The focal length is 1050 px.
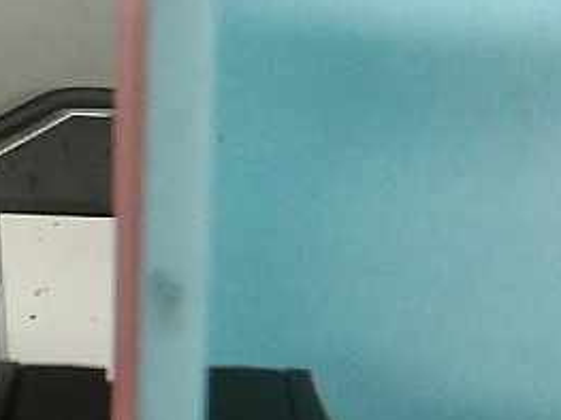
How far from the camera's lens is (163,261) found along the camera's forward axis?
79mm

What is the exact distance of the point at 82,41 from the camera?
1097 mm

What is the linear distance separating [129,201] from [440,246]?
10.0 cm

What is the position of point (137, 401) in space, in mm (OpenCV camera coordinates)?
(-11, 15, 79)

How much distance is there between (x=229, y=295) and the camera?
0.575ft

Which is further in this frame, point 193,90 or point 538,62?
point 538,62

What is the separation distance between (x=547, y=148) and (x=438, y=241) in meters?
0.02

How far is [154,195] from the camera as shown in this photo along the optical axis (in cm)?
7.8

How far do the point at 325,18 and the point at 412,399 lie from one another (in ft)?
0.21

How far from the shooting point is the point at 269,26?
167 mm

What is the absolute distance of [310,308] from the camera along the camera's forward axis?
0.17 m

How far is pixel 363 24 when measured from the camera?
165 millimetres

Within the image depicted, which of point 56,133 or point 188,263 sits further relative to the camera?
point 56,133

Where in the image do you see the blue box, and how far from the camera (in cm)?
(500, 178), 17.3 cm

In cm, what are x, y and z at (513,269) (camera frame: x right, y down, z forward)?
(3.7, 1.0, 17.7)

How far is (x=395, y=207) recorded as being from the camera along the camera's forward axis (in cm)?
17.1

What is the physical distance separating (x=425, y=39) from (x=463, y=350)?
5.1cm

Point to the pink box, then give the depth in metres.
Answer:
(131, 71), 0.080 metres

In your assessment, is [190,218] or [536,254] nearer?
[190,218]
